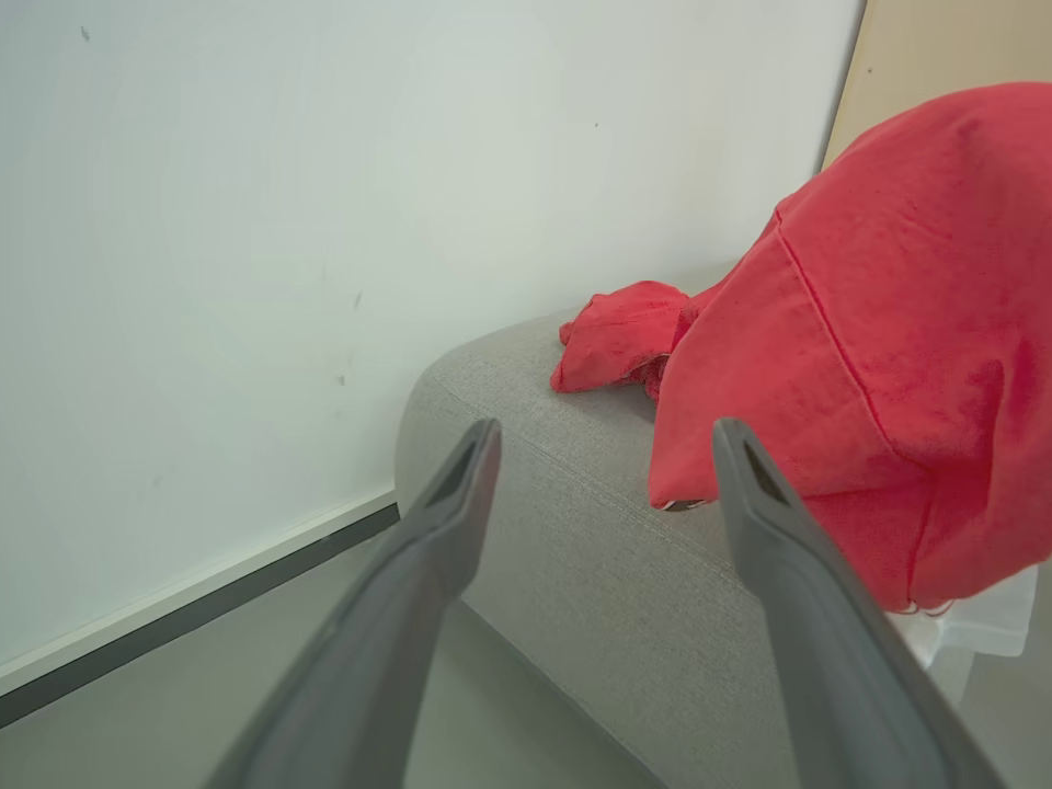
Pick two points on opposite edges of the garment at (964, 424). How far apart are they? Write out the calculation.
Actual size ≈ 16.3 cm
Edge pixels: (813, 179), (1046, 557)
Size in pixels = √((1046 − 813)² + (557 − 179)²) = 444 px
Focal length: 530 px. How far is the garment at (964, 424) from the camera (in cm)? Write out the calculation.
Distance = focal length × actual size / size in pixels = 530 × 16.3 / 444 = 19.5 cm
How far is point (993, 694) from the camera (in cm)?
69.4
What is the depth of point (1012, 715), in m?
0.668
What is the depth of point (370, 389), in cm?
66.1
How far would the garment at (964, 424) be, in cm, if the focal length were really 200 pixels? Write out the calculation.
Distance = focal length × actual size / size in pixels = 200 × 16.3 / 444 = 7.3 cm
